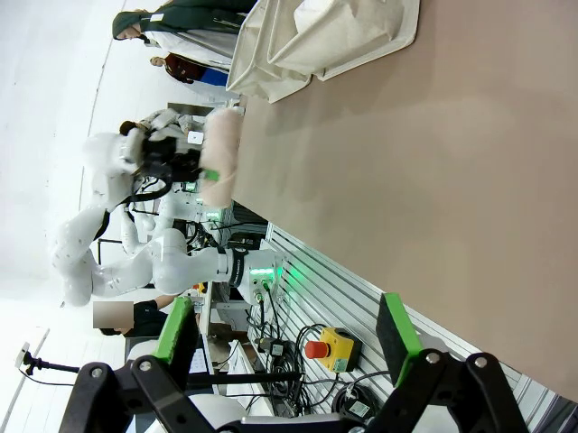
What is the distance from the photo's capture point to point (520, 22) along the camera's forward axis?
218 mm

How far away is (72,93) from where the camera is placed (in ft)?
13.196

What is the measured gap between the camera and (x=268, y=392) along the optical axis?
913 millimetres

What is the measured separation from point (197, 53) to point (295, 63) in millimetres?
1514

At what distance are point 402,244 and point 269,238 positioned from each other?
32.40 inches

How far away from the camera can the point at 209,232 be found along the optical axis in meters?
2.131

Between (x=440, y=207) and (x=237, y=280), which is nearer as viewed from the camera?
(x=440, y=207)

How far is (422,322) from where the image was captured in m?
0.486

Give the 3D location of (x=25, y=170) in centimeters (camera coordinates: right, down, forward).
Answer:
(-410.0, -83.0, 390.5)

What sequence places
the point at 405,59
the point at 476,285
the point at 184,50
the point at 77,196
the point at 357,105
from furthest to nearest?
the point at 77,196, the point at 184,50, the point at 357,105, the point at 405,59, the point at 476,285

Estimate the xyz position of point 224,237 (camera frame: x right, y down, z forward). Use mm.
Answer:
(-416, 92, 2081)

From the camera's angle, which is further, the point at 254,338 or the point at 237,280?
the point at 254,338

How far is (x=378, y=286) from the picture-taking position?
1.293 ft

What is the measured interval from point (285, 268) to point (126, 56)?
4.969 meters

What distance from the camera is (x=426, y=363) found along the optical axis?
0.090m

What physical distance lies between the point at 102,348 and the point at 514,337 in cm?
465.0

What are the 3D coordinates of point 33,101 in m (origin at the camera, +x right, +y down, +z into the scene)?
(-3.958, -1.890, 3.745)

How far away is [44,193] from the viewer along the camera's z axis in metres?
4.112

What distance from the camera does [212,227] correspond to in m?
2.074

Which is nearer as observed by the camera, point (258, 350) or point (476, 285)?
point (476, 285)

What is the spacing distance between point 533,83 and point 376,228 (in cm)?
26.0

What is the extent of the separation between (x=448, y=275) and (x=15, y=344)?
488.4 cm

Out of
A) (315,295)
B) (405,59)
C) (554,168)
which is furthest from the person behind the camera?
(315,295)
